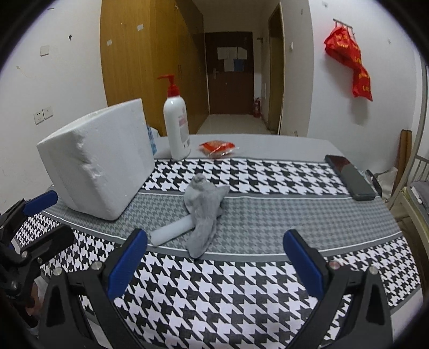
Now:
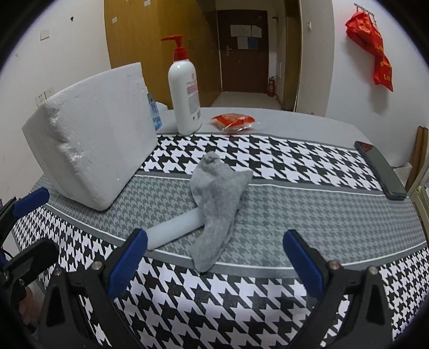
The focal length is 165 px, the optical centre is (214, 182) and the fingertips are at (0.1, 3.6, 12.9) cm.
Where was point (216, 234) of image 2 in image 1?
[204, 229]
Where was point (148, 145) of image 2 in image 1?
[148, 168]
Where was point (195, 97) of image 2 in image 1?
[185, 128]
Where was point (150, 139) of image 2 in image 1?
[149, 163]
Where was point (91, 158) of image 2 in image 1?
[107, 177]
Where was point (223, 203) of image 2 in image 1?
[208, 207]
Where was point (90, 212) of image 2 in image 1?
[100, 222]
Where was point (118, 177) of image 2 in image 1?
[126, 193]
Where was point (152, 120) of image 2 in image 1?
[151, 147]
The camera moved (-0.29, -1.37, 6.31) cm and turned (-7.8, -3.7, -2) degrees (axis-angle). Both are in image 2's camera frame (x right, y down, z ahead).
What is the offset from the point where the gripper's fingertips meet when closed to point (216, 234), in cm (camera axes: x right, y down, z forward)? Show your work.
Same point in image 1: (204, 229)
Lens distortion: small
Without the rotation = (204, 229) rotated by (7.8, 3.7, 2) degrees = (214, 205)
Shift in y = 205 − 234 = -29 px
Pixels from centre = 205 − 182 = 23 px
Depth = (focal length × move down − pixels from centre × move ahead) / shift = (165 × (-1.37) − 23 × 6.31) / (-29) = (-226.05 − 145.13) / (-29) = -371.18 / (-29) = 12.8 cm
Right of the camera ≈ 0.2 cm
Down from the camera ≈ 4.2 cm
From the fingertips = (right, down, depth) − fingertips = (0.2, 4.2, 12.8) − (0.1, 3.6, 12.9) = (0.1, 0.6, -0.1) cm
Is that point where the fingertips would close? yes
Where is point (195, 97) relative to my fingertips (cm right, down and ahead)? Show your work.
Same point in image 1: (185, 128)
Lens distortion: too large to triangulate
Depth by eye ≈ 28.3 cm
Right of the camera ≈ -3.7 cm
Down from the camera ≈ -16.2 cm
From the fingertips = (right, down, depth) − fingertips = (-3.7, -16.2, 28.3) − (0.1, 3.6, 12.9) = (-3.8, -19.8, 15.4) cm
Is that point where the fingertips would close? no
